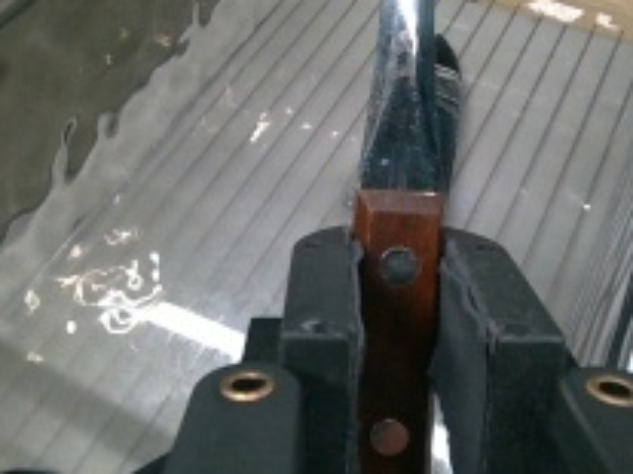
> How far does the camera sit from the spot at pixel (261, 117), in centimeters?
23.9
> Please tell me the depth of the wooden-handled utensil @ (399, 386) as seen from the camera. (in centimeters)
9.2
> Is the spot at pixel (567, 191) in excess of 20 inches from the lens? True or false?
false
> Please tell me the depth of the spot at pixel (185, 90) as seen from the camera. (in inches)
9.4
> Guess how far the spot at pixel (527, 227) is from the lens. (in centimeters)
20.8
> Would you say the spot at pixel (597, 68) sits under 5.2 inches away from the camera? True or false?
false
